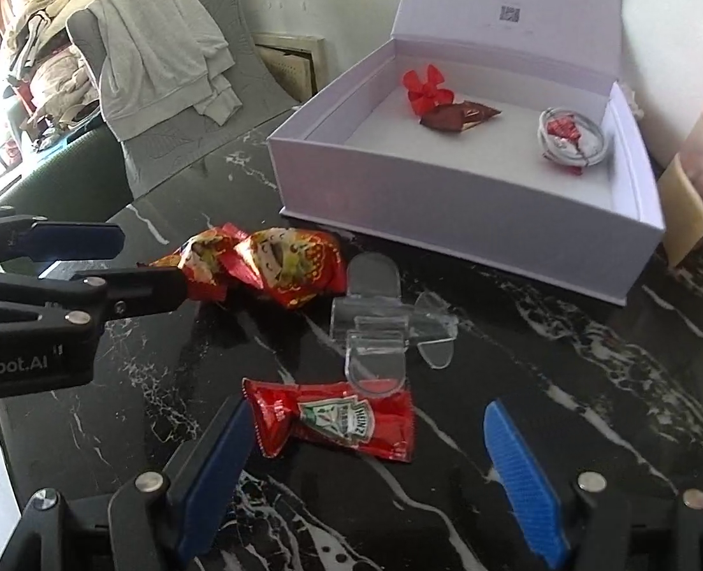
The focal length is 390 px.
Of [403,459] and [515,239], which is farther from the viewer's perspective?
[515,239]

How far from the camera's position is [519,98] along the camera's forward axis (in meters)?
0.323

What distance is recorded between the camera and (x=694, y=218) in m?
0.172

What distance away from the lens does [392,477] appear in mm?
149

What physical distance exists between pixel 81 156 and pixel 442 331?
0.973 metres

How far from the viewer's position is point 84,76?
138.0cm

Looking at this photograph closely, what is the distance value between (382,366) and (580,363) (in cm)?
10.1

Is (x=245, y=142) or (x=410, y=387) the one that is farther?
(x=245, y=142)

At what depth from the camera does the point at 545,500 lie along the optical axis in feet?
0.203

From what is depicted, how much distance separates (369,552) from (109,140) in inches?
38.91

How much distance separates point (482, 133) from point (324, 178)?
0.162 metres

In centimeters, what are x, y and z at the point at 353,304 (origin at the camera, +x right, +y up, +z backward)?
(0.1, -0.8, -17.6)

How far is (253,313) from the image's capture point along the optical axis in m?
0.209

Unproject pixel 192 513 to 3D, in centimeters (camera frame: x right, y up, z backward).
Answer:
(-3.3, -4.6, -6.5)

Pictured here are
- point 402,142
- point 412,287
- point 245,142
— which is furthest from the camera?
point 245,142

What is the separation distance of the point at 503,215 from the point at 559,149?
0.377ft

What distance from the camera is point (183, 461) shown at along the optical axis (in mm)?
78

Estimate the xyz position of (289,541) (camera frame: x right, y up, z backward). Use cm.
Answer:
(-2.6, -10.4, -13.4)

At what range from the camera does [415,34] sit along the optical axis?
321 millimetres

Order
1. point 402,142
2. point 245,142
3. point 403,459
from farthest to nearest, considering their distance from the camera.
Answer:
point 245,142 > point 402,142 > point 403,459

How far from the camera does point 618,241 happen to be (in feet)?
0.528

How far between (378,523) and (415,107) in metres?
0.310
